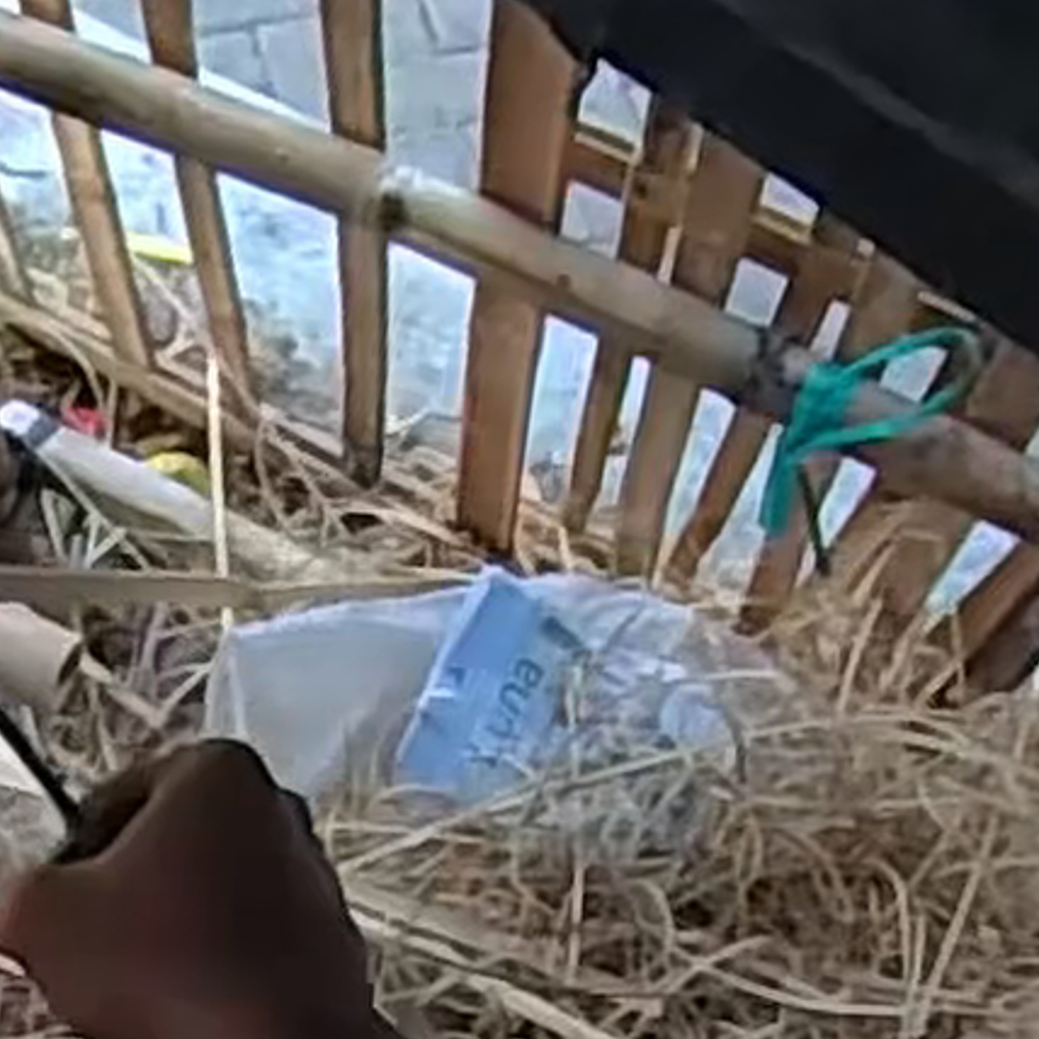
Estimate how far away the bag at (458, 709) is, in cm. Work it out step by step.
Edges: (209, 665), (775, 720)
Real size ≈ 35.7 cm
Size in the image = √((775 - 209)² + (720 - 665)²) = 569 px
Focal length ≈ 1890 px
Depth = focal length × real size / size in the image = 1890 × 35.7 / 569 = 118.6 cm
